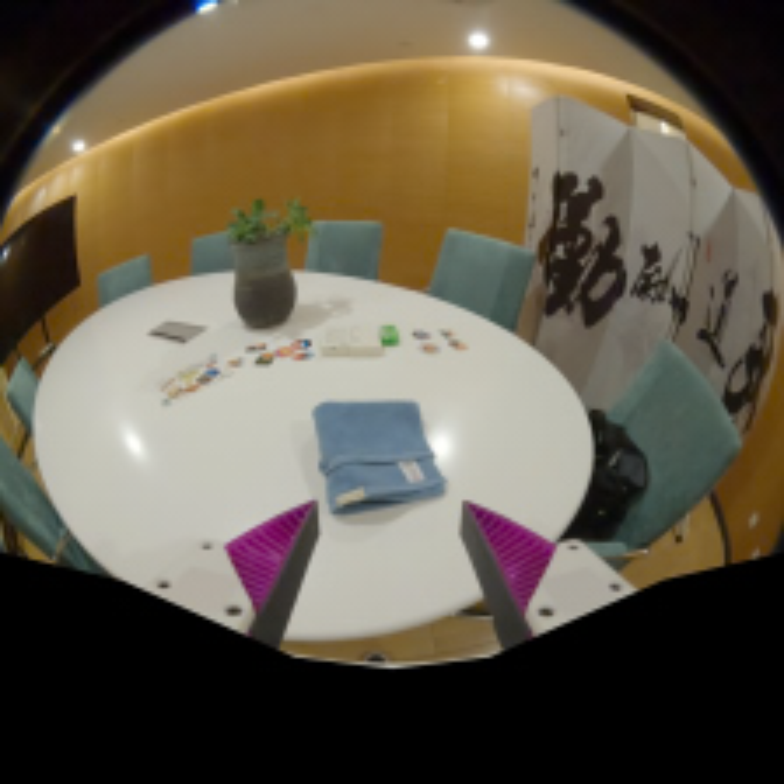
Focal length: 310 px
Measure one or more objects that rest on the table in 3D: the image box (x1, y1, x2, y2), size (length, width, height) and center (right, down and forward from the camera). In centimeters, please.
folded blue towel: [312, 402, 444, 514], [17.7, 17.0, 6.6], [-2.4, 9.6, 47.2] cm

